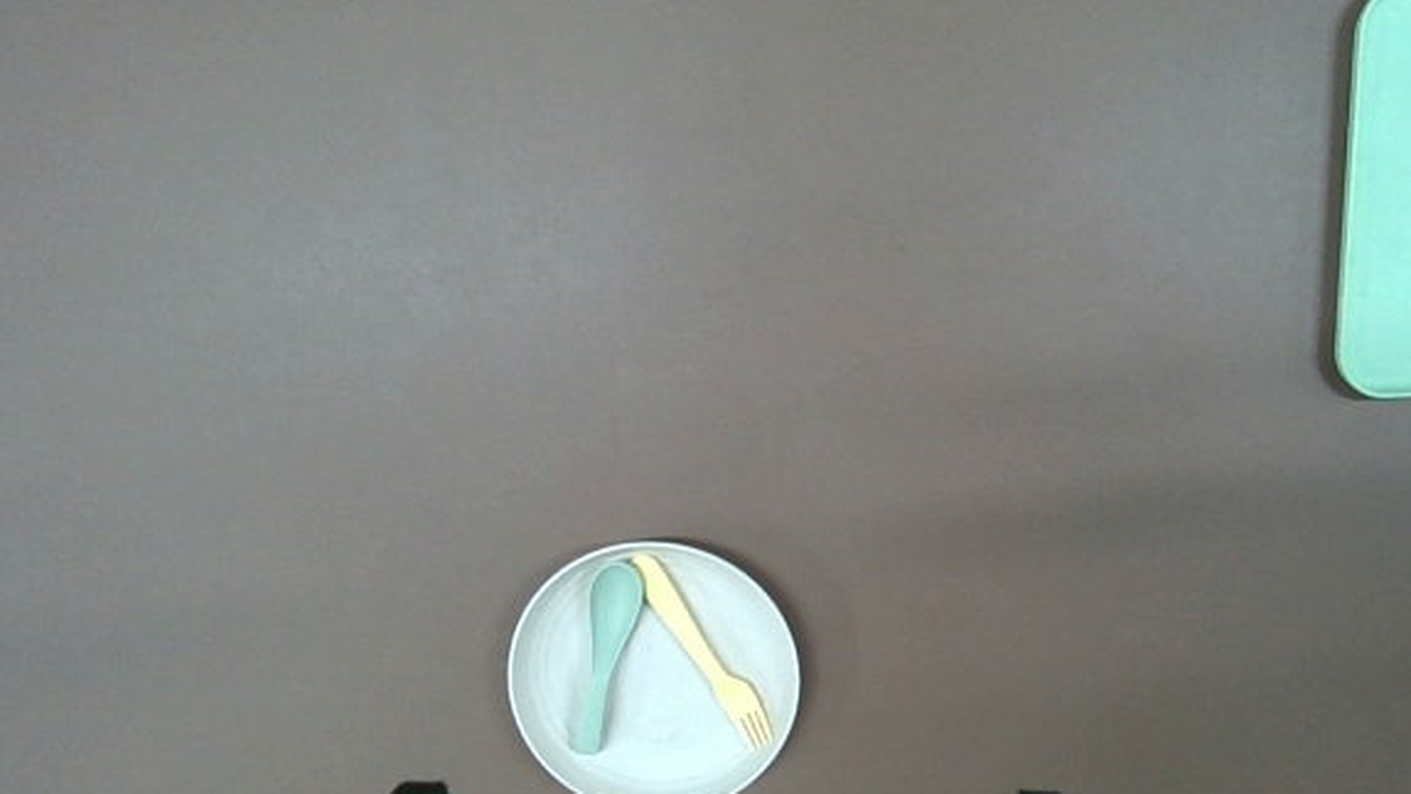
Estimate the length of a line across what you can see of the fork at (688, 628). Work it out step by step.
Actual span ≈ 16.4 cm
Opposite edges: (636, 554), (769, 743)
Apparent span = √((769 - 636)² + (743 - 554)²) = 231 px
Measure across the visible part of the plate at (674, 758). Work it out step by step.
Actual span ≈ 20.1 cm
Opposite edges: (510, 678), (800, 678)
Apparent span = 800 - 510 = 290 px
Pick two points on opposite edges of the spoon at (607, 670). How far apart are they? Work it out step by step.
Actual span ≈ 13.8 cm
Opposite edges: (597, 750), (621, 562)
Apparent span = √((621 - 597)² + (750 - 562)²) = 190 px
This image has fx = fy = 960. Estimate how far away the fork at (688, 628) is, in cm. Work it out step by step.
Depth = focal length × actual span / apparent span = 960 × 16.4 / 231 = 68.2 cm
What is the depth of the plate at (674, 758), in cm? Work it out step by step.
Depth = focal length × actual span / apparent span = 960 × 20.1 / 290 = 66.5 cm
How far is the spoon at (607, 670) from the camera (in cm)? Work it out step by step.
Depth = focal length × actual span / apparent span = 960 × 13.8 / 190 = 69.7 cm
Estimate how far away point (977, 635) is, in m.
0.671
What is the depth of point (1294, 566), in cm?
66.7
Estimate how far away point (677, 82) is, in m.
0.599
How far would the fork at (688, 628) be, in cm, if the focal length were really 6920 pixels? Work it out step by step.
Depth = focal length × actual span / apparent span = 6920 × 16.4 / 231 = 491.3 cm
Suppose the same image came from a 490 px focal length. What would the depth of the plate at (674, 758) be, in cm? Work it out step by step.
Depth = focal length × actual span / apparent span = 490 × 20.1 / 290 = 34.0 cm
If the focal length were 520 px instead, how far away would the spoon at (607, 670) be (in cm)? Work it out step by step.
Depth = focal length × actual span / apparent span = 520 × 13.8 / 190 = 37.8 cm
